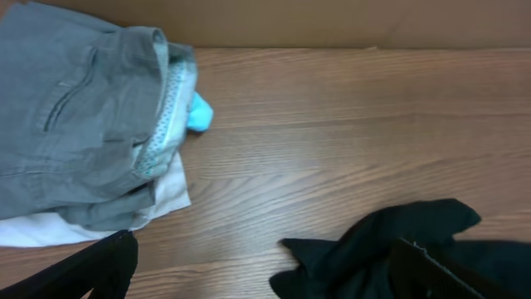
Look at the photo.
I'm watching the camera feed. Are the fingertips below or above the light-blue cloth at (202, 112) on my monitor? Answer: The fingertips appear below the light-blue cloth at (202, 112) in the image.
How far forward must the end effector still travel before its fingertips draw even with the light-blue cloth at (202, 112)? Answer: 327 mm along the approach axis.
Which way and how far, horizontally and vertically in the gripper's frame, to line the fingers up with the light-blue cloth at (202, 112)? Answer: Go 99 mm left and 59 mm down.
